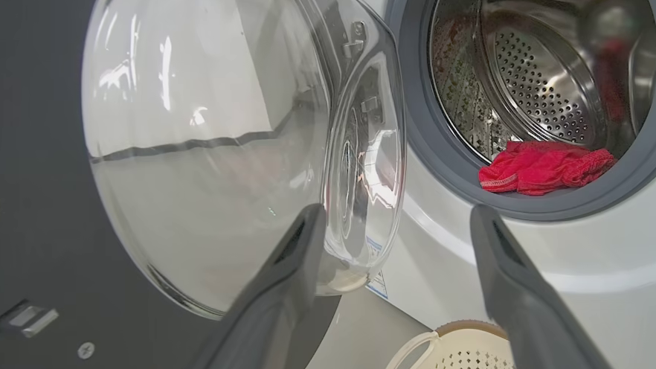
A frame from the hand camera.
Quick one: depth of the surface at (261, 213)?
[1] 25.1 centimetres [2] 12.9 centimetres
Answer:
1
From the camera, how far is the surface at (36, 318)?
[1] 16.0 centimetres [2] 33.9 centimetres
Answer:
1
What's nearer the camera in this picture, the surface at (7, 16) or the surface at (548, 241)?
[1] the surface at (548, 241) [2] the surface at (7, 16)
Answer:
2
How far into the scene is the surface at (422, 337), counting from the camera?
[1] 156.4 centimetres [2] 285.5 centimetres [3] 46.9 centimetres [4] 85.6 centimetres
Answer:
3
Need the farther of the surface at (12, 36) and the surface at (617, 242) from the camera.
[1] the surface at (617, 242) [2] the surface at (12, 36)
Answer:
1
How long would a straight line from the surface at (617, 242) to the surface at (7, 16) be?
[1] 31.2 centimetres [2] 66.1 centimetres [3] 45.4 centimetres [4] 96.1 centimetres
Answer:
3
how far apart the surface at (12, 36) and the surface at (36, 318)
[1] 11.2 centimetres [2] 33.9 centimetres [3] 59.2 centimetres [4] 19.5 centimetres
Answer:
1
